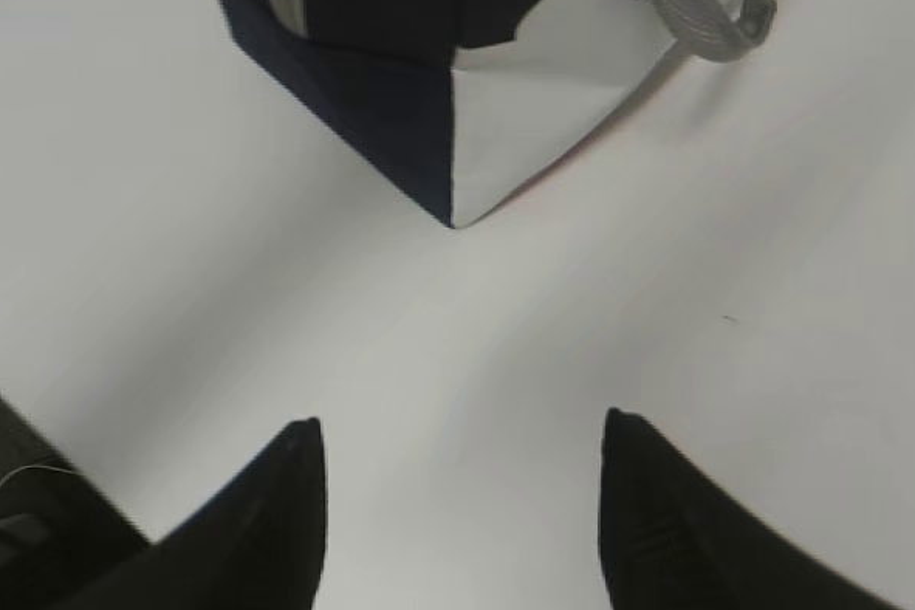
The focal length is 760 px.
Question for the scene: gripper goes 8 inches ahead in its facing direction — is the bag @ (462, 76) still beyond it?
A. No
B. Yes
A
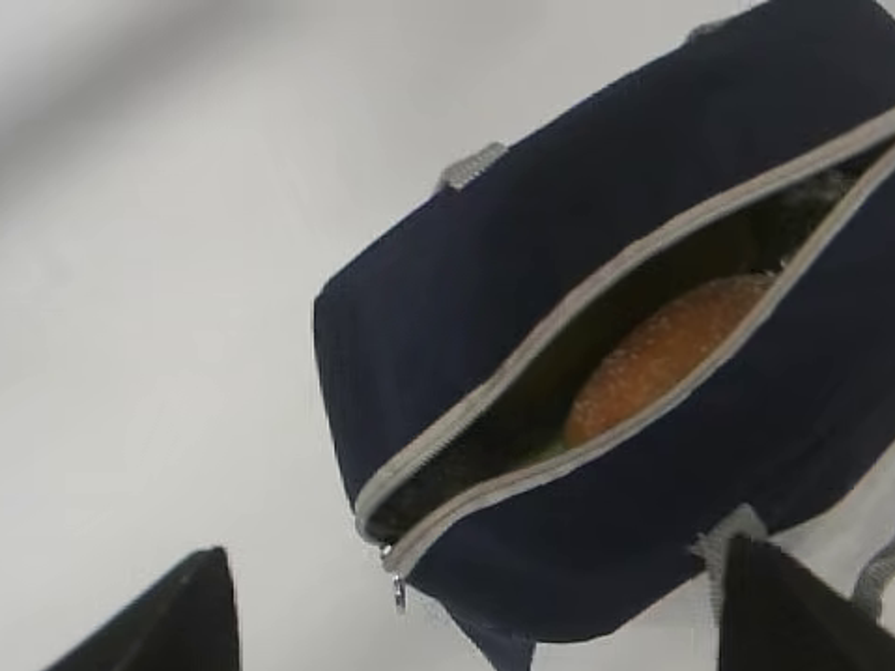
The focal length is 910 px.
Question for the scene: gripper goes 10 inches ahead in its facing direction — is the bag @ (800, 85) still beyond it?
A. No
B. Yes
A
